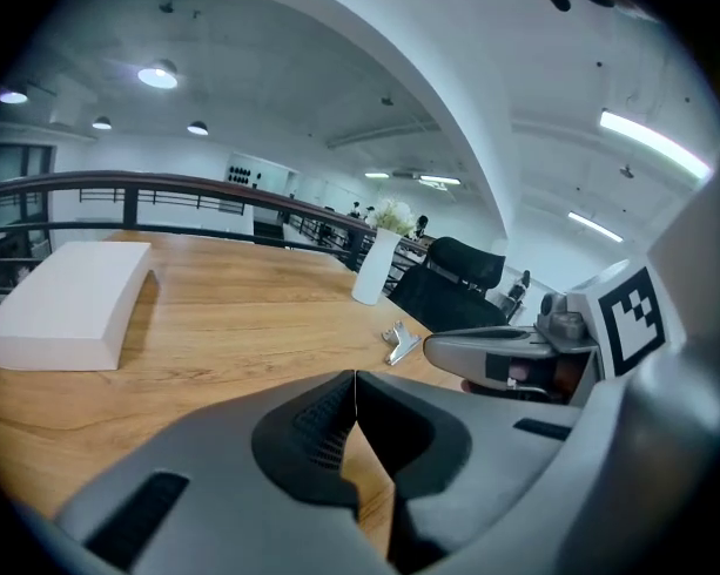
The estimated depth of the clip at (x=399, y=343) from the camera is 386 millimeters.
The distance of the surface at (x=348, y=324) from the clip at (x=399, y=343) is about 129 millimeters.
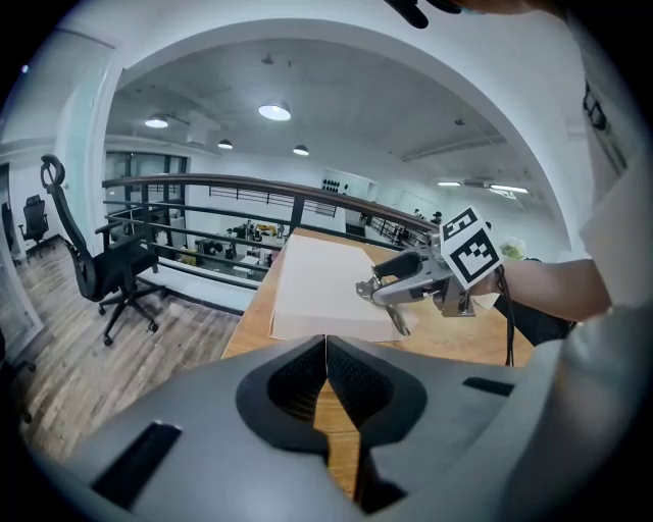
The estimated depth of the surface at (x=410, y=307) from the camera is 376 millimeters.
The distance of the railing at (x=255, y=188) from the surface at (x=308, y=208) is about 6060 millimeters.
